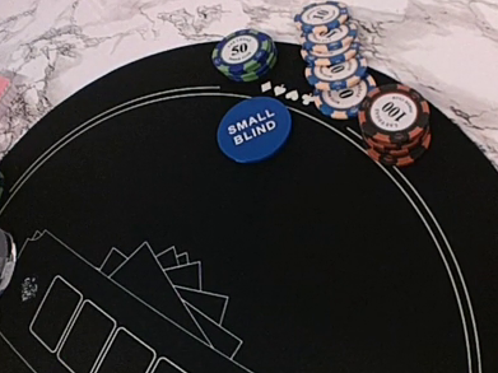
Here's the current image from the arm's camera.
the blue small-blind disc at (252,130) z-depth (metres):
0.268
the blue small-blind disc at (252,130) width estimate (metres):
0.049
